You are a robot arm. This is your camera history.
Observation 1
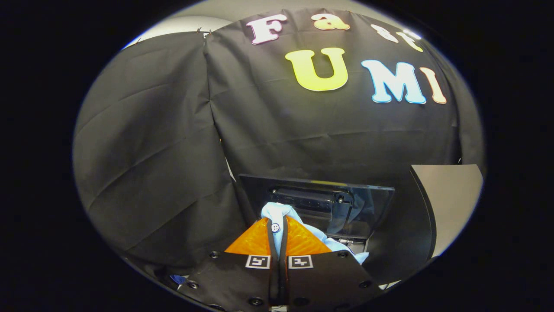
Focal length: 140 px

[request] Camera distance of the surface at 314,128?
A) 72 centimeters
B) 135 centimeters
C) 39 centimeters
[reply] A
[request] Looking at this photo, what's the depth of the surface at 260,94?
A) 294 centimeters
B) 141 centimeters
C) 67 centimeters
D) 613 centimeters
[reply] C
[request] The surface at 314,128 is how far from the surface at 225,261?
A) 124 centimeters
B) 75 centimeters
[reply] B
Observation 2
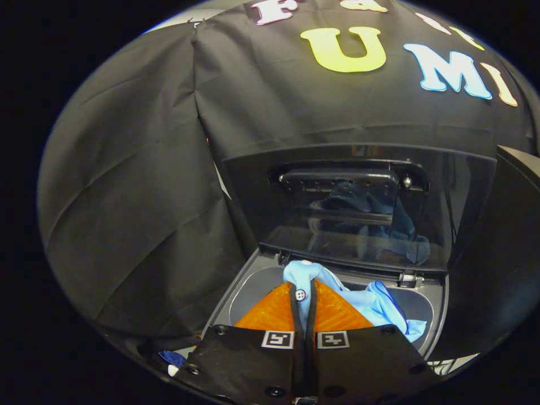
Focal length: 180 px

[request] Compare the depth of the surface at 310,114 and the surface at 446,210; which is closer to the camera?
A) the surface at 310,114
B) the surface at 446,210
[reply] B
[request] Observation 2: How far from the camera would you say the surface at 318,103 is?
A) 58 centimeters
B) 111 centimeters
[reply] A
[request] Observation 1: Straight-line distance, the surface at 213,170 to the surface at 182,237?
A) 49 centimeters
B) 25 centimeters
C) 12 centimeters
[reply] A
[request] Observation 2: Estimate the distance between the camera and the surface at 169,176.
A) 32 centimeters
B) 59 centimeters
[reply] B
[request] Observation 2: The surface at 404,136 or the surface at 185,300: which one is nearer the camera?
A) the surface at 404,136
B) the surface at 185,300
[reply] A
